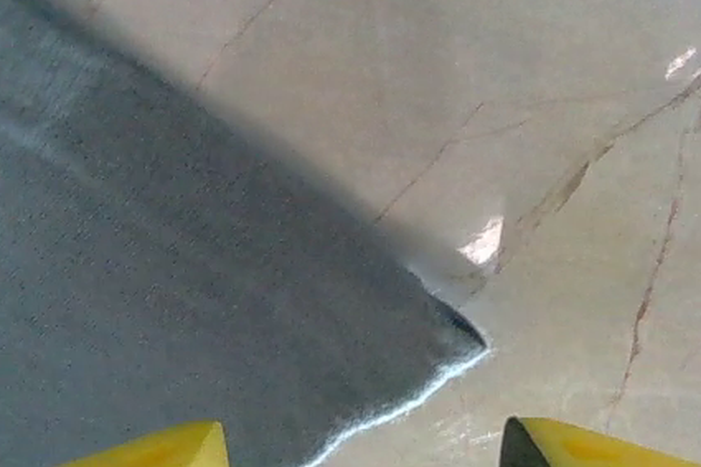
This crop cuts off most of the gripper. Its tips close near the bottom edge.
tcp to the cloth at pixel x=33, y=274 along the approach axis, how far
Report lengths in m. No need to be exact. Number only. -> 0.03
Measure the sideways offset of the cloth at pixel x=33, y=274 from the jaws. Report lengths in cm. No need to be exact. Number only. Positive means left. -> 6
